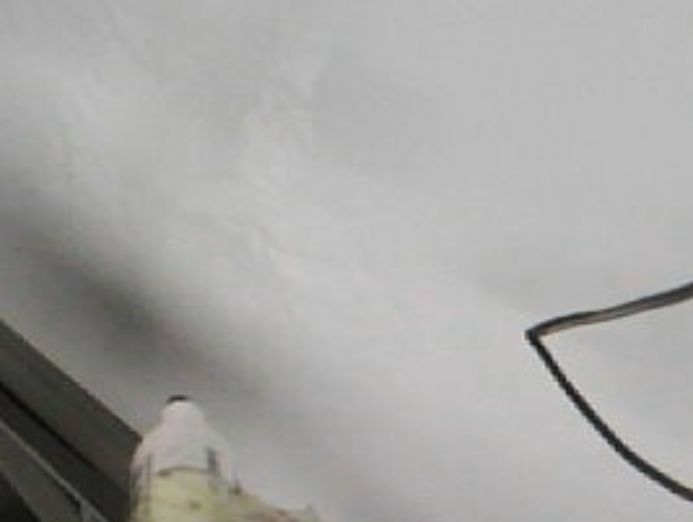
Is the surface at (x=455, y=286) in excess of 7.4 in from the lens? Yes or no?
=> yes
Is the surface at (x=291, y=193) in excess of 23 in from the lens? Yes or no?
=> no
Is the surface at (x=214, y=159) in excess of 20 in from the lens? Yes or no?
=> no
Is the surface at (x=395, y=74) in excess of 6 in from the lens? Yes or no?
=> yes
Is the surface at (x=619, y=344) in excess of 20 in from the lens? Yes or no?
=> no
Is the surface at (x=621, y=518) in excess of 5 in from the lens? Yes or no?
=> yes
